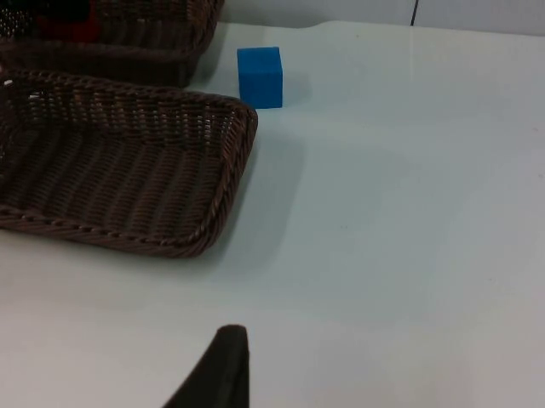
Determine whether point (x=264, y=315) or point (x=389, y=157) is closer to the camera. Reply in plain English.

For point (x=264, y=315) versus point (x=389, y=157), closer to the camera is point (x=264, y=315).

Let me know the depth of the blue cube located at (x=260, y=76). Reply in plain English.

The range from the camera to the blue cube located at (x=260, y=76) is 570 millimetres.

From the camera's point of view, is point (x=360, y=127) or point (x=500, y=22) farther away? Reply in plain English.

When point (x=500, y=22) and point (x=360, y=127) are compared by camera distance, the farther is point (x=500, y=22).

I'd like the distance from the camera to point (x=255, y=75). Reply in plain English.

From where the picture was taken, point (x=255, y=75) is about 569 millimetres away.

